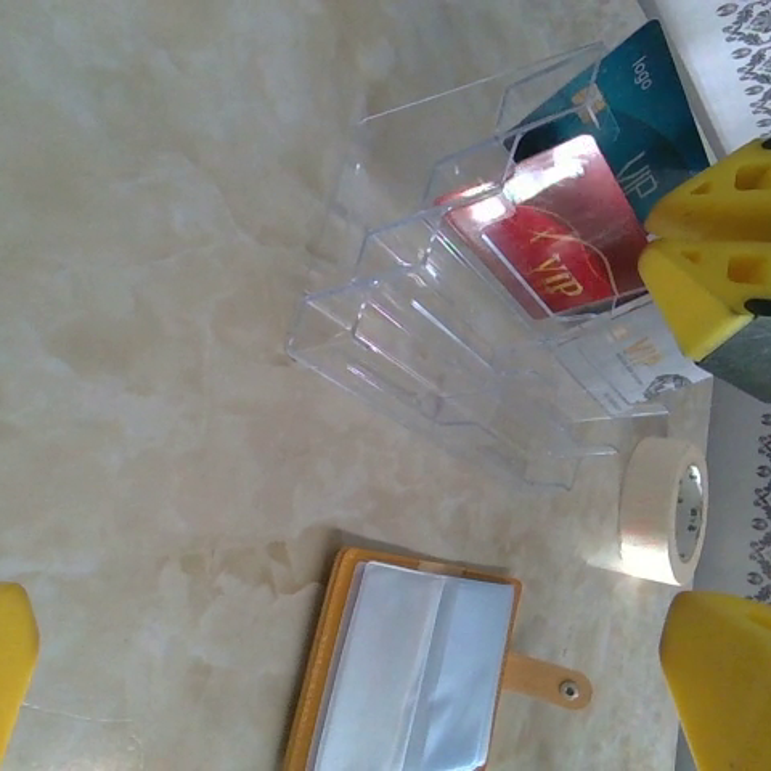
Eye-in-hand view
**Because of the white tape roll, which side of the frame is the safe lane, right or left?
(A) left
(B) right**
A

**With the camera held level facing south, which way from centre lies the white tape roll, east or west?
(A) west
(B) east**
A

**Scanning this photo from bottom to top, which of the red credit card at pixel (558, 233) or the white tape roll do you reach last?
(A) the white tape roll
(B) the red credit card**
B

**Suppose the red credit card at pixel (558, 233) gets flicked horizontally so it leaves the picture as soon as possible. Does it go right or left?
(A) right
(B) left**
A

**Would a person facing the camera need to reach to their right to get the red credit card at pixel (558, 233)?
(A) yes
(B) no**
B

